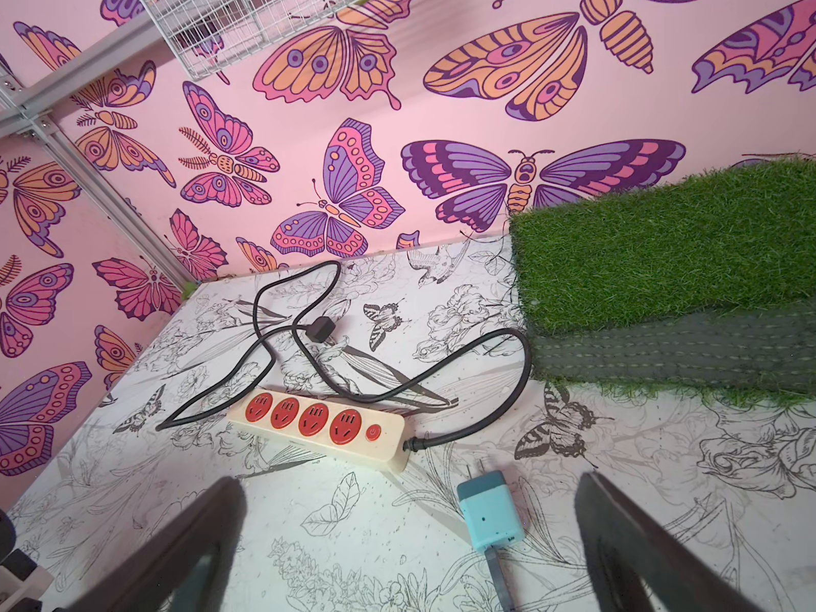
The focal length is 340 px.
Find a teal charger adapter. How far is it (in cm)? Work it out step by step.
Pixel: (486, 502)
Endpoints: (464, 519), (513, 503)
Size in the image = sqrt((513 - 464)^2 + (519 - 503)^2) = 52 px
Actual size: about 4.1 cm
Depth = focal length * actual size / size in the image = 340 * 4.1 / 52 = 26.8 cm
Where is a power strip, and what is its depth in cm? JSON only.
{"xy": [347, 432], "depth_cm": 35.8}
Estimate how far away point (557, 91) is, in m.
0.438
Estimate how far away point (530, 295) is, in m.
0.409
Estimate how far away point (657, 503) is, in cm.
26.1
